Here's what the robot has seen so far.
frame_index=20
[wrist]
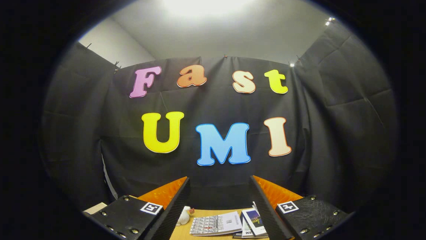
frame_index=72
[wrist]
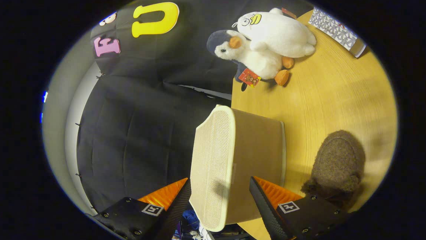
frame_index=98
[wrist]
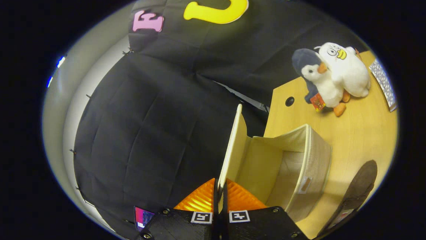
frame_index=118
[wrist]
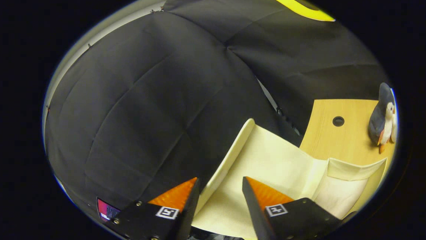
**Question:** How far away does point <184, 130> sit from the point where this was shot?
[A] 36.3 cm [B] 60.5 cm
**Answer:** [B]

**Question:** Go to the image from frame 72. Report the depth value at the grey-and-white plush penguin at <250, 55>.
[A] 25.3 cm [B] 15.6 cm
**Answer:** [A]

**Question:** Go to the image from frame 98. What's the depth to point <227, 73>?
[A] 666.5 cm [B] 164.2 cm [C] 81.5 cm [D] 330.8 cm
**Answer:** [C]

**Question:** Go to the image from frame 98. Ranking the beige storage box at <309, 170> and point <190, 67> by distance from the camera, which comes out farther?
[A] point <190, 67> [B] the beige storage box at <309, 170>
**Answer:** [A]

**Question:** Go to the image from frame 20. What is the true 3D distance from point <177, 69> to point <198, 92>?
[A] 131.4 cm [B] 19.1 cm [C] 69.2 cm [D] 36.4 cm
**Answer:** [D]

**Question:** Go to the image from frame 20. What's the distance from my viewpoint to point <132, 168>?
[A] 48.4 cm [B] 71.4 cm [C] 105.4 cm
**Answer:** [B]

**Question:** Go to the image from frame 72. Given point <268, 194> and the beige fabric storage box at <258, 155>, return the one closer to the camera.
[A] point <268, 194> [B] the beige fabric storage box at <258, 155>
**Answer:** [A]

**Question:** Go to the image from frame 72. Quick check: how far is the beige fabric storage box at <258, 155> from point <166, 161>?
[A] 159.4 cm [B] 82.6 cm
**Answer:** [B]

